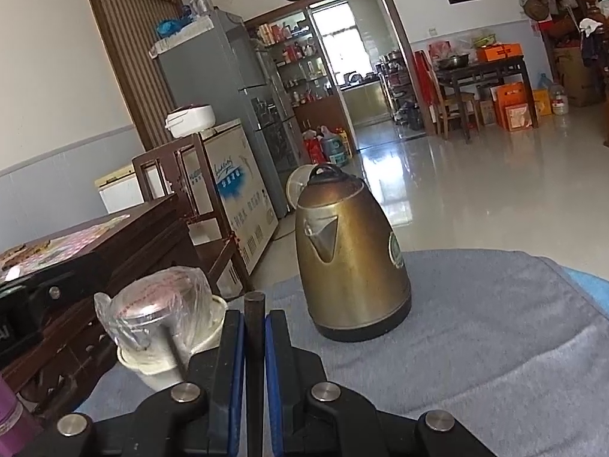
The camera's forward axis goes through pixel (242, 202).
Estimate where the brass kettle is relative to the camera in 3D, returning x, y, z in inches with axes x forward, y right, z up.
=> (17.6, 5.2, -2.8)
